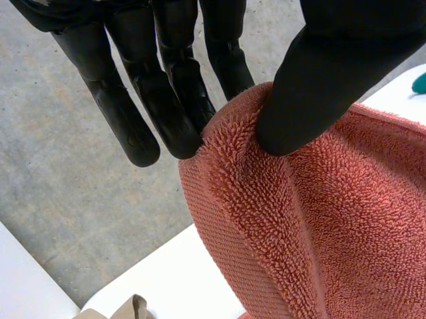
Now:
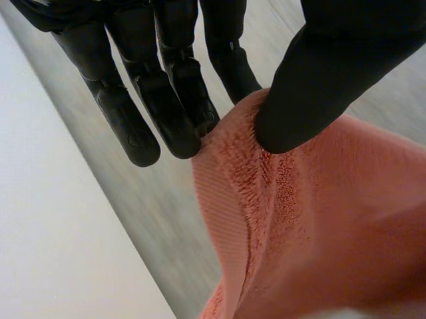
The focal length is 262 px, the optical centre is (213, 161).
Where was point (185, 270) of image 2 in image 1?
[37, 211]
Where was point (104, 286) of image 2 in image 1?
out of view
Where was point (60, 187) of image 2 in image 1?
out of view
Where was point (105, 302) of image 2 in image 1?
out of view
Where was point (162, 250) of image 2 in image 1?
[10, 194]
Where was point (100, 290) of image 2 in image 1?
out of view
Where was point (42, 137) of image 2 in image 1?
out of view
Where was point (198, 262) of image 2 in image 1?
[50, 203]
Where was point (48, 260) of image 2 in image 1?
out of view
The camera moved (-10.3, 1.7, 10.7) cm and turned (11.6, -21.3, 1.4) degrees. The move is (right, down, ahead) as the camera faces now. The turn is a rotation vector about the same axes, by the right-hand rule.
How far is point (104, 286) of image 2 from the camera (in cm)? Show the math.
Same point in image 1: out of view, so can't triangulate
Depth ≈ 45.2 cm
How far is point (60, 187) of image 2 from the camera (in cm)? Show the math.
Same point in image 1: out of view, so can't triangulate
Depth ≈ 51.2 cm
